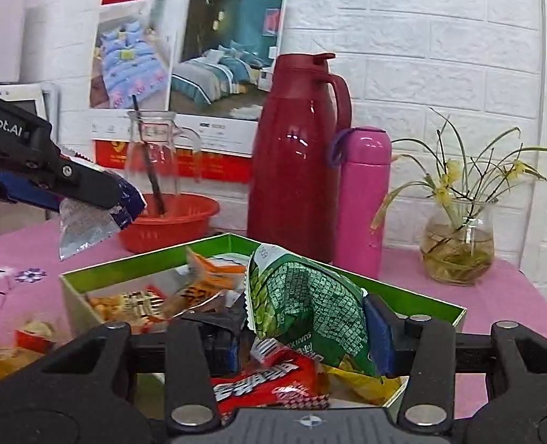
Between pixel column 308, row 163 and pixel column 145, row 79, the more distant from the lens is pixel column 145, row 79.
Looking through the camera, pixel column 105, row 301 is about 12.5 inches away.
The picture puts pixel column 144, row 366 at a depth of 3.4 inches.
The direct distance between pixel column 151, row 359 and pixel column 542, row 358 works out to 3.5 inches.
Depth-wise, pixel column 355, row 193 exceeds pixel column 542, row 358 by 15.9 inches.
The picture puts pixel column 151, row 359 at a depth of 3.4 inches.
